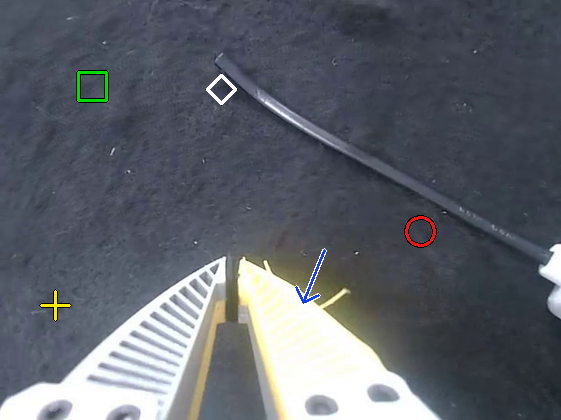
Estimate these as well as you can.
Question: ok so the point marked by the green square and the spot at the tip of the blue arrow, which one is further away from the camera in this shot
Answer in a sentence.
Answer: Of the two, the point marked by the green square and the spot at the tip of the blue arrow, the farther is the point marked by the green square.

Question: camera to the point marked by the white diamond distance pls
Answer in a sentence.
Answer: In camera coordinates, the point marked by the white diamond has a depth of 0.143 m.

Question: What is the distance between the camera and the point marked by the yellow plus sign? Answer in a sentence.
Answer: The range from the camera to the point marked by the yellow plus sign is 0.139 m.

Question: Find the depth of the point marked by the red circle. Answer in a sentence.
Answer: The point marked by the red circle sits 0.129 m from the camera.

